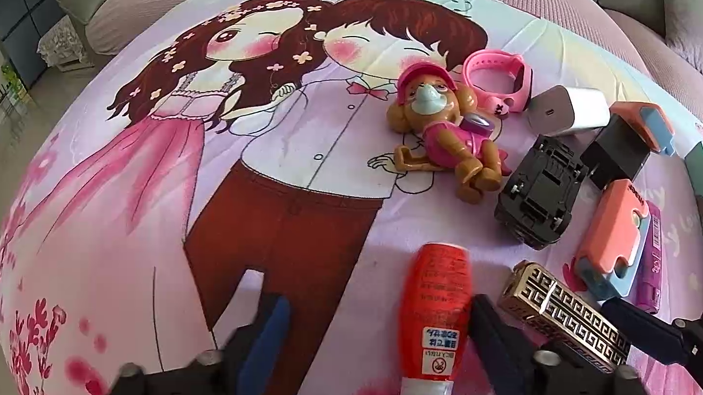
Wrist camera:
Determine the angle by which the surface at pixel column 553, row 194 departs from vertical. 84 deg
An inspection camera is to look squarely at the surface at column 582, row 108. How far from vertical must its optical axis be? 36 deg
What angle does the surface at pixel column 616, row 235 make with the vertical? 87 deg
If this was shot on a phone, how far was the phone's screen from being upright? 60 deg
